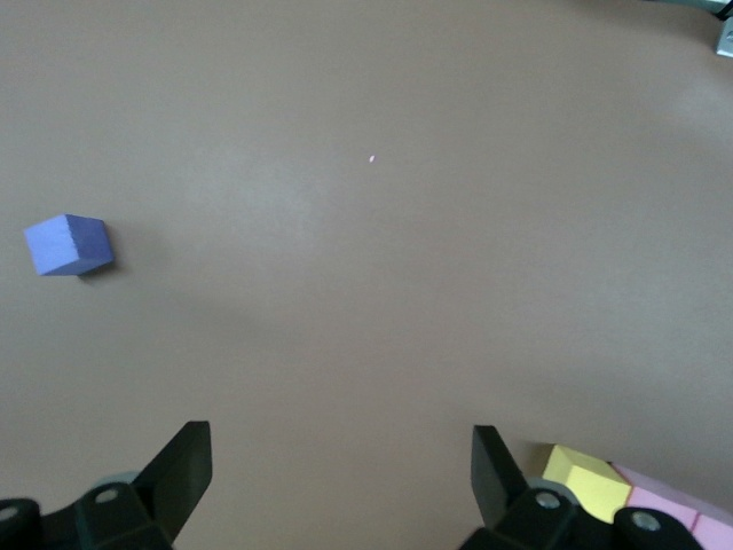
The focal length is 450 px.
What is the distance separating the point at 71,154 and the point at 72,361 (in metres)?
0.278

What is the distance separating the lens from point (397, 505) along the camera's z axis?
0.538m

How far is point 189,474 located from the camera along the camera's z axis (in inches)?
5.24

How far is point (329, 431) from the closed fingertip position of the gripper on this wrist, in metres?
0.405

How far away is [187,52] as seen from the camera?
1.862 ft

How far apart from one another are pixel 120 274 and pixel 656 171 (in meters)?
0.669

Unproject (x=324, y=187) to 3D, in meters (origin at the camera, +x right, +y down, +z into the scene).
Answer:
(-0.056, -0.114, 0.546)

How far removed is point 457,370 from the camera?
1.734 feet

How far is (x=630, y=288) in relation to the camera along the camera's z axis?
0.504m

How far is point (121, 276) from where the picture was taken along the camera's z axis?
581mm

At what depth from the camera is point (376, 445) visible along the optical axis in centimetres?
54.1

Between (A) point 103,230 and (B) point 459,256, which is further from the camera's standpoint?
(A) point 103,230

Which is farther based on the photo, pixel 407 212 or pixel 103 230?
pixel 103 230

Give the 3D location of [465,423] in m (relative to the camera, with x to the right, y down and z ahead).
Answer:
(0.114, 0.171, 0.528)

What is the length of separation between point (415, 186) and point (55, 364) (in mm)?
534

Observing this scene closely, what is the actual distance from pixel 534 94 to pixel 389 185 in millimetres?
197

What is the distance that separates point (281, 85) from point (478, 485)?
53.4 cm

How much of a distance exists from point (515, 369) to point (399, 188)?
25.5cm

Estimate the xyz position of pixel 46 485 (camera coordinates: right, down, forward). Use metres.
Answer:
(-0.439, 0.279, 0.598)

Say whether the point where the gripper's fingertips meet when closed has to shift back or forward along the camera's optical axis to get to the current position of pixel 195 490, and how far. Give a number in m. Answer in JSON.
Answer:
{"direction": "back", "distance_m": 0.026}

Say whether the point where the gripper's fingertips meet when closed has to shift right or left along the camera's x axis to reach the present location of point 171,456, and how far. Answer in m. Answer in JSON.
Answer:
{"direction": "left", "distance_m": 0.046}

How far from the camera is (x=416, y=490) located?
536mm

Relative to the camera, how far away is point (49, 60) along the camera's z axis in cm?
59.2

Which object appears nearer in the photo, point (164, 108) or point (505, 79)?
point (505, 79)

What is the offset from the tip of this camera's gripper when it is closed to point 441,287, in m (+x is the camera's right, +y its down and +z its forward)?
(0.095, -0.054, 0.366)
